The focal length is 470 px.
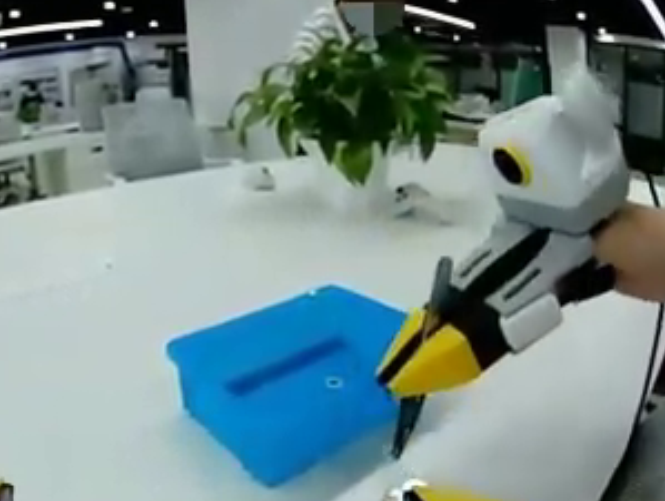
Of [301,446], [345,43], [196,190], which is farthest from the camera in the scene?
[196,190]

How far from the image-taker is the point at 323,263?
0.610 m

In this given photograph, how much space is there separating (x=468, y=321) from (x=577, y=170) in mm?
97

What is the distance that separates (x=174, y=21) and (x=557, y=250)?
5.476 meters

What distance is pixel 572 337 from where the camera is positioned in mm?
441

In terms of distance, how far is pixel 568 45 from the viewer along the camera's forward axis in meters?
4.870

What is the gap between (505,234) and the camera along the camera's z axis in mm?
278

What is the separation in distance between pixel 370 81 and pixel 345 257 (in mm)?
296

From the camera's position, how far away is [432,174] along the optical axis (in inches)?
48.42

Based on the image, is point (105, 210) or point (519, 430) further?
point (105, 210)

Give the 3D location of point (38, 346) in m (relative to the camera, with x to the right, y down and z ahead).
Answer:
(-0.278, 0.094, 0.381)

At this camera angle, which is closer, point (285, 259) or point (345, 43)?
point (285, 259)

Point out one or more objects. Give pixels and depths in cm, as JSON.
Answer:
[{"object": "tweezers", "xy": [403, 406], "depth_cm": 26.0}]

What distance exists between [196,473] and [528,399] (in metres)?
0.260

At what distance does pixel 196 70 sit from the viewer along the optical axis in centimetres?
353.6

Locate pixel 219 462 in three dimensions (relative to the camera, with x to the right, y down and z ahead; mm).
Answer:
(-68, 137, 274)

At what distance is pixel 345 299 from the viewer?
0.405 metres

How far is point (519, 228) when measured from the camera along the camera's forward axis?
275 millimetres
